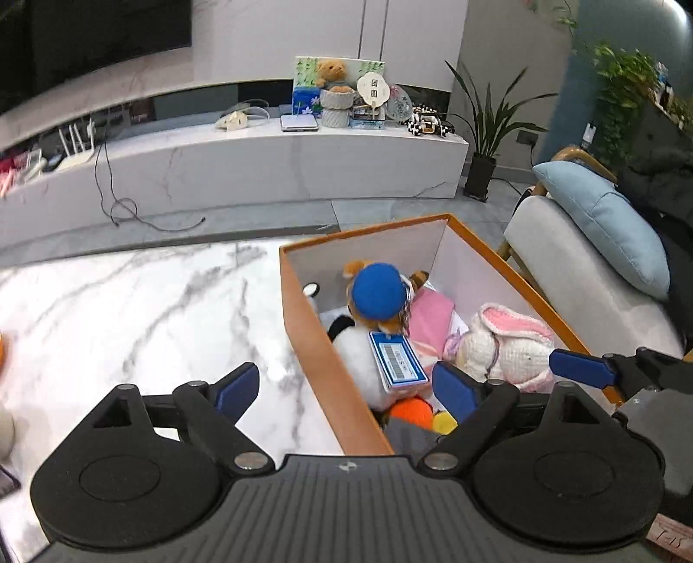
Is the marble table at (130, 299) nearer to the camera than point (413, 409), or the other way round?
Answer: point (413, 409)
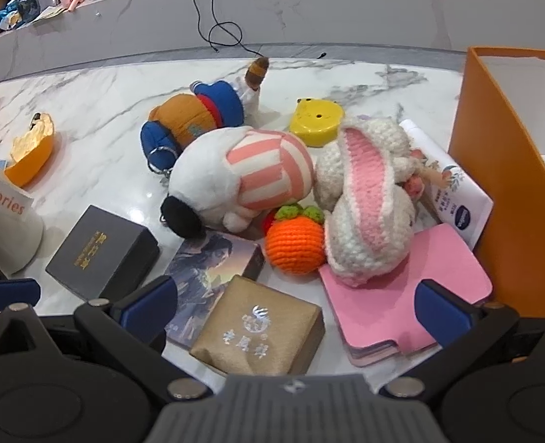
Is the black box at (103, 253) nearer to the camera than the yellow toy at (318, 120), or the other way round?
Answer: black box
